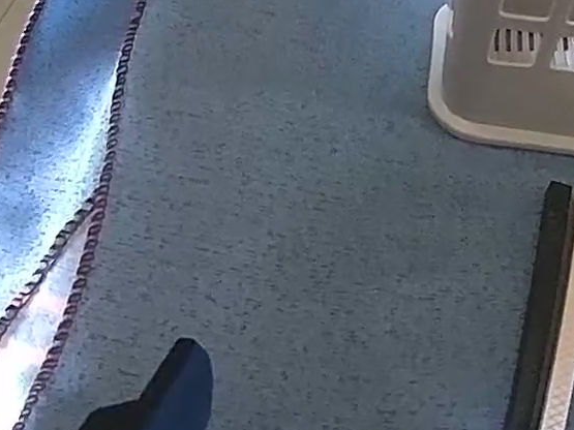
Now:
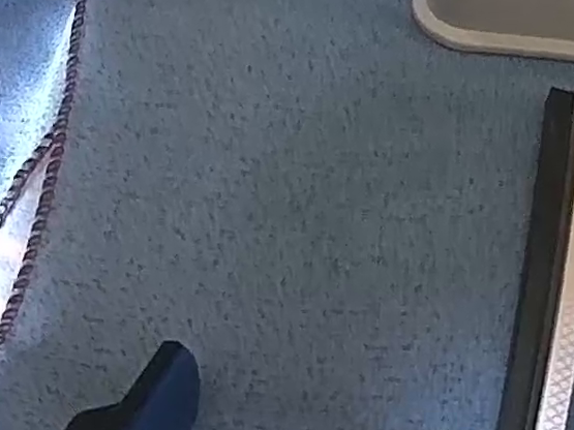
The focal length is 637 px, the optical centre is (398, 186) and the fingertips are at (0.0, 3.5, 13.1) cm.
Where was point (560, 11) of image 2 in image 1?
[563, 111]
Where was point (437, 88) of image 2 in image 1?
[446, 178]
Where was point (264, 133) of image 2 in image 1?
[289, 211]
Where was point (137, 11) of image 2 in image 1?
[172, 88]
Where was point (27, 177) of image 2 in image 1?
[68, 237]
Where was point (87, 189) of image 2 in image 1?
[125, 254]
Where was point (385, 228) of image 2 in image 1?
[397, 305]
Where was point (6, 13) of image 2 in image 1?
[43, 74]
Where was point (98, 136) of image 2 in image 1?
[136, 205]
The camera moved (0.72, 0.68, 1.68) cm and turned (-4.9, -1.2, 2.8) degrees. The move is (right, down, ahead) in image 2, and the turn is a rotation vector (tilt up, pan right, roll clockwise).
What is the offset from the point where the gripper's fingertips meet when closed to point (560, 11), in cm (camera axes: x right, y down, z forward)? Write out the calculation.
In image 1: (563, 111)
Lens distortion: too large to triangulate
Depth ≈ 16.2 cm
Right of the camera ≈ 4.3 cm
Down from the camera ≈ -4.7 cm
From the fingertips = (right, down, depth) - fingertips = (4.3, -4.7, 16.2) - (0.0, 3.5, 13.1) = (4.3, -8.2, 3.1) cm
Would the fingertips close on that exact spot? no
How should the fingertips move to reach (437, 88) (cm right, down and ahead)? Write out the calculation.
In image 1: (446, 178)
Lens distortion: small
Without the rotation = (446, 178) rotated by (4.9, 1.2, -2.8) degrees = (458, 121)
Shift in y = 121 - 88 = 33 px
Pixels from centre = 121 - 186 = -65 px
Depth = (focal length × move down - pixels from centre × move ahead) / shift = (637 × 0.68 - (-65) × 1.68) / 33 = (433.16 - (-109.2)) / 33 = 542.36 / 33 = 16.4 cm
Right of the camera = (x - centre x) × depth / focal length = (437 - 398) × 16.4 / 637 = 1.0 cm
Down from the camera = (y - centre y) × depth / focal length = (88 - 186) × 16.4 / 637 = -2.5 cm
From the fingertips = (right, down, depth) - fingertips = (1.0, -2.5, 16.4) - (0.0, 3.5, 13.1) = (1.0, -6.0, 3.3) cm
Would the fingertips close on that exact spot? no
